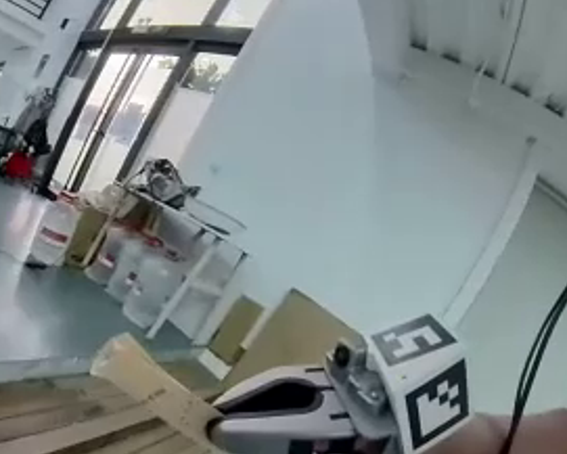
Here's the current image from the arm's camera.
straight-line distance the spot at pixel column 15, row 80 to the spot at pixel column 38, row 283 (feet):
15.4
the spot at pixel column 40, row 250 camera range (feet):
5.8
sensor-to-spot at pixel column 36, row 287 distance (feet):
4.7
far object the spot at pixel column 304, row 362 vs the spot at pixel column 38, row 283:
spot at pixel column 304, row 362
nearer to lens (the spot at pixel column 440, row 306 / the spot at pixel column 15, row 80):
spot at pixel column 440, row 306
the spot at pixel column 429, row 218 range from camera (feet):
7.3
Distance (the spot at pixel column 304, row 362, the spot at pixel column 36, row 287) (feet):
5.9
